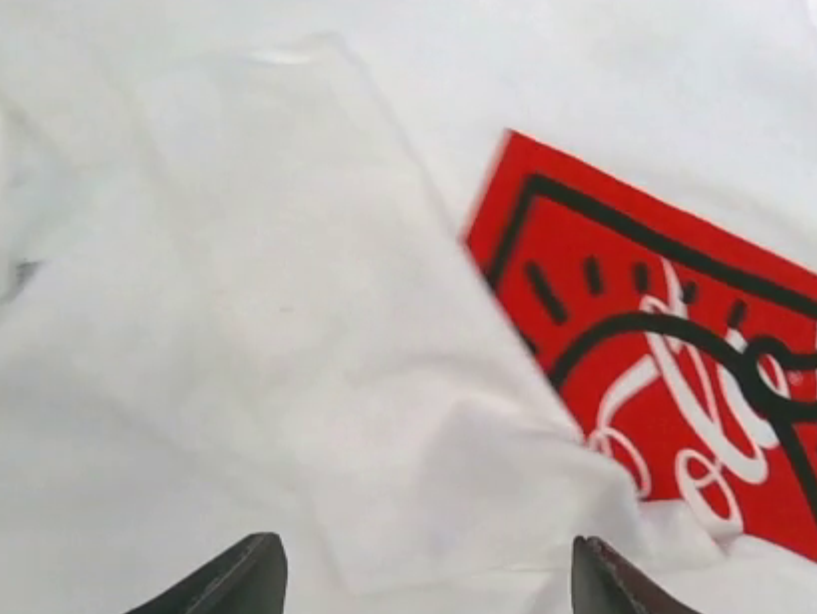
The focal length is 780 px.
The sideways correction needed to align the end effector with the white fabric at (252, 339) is 6 centimetres to the left.
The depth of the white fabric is 26 centimetres.
